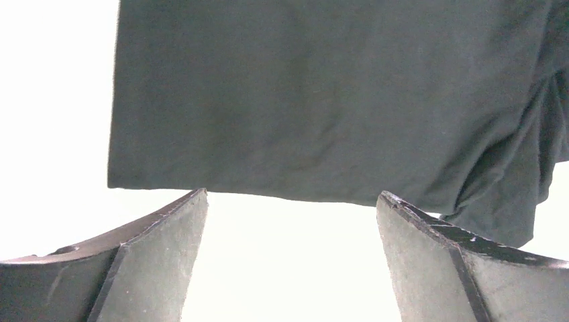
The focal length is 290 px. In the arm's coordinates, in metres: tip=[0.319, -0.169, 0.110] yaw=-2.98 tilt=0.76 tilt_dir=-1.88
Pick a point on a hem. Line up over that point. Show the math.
Hem: pixel (268, 191)
Spot straight below the gripper: (241, 162)
Offset right in the picture ≈ 0.024 m
Offset up in the picture ≈ -0.028 m
Picture right, in the arm's axes = (cos(yaw), sin(yaw)) = (cos(-2.98), sin(-2.98)) = (-0.987, -0.161)
Picture up, in the arm's axes = (-sin(yaw), cos(yaw)) = (0.161, -0.987)
Move = offset right × picture right + offset up × picture up = 0.024 × (-0.987, -0.161) + (-0.028) × (0.161, -0.987) = (-0.028, 0.024) m
New position = tip + move = (0.319, -0.169) + (-0.028, 0.024) = (0.291, -0.145) m
Distance to move = √((-0.028)² + 0.024²) = 0.037 m
Lined up to begin with (within 0.02 m)? 0.037 ≥ 0.02, so no
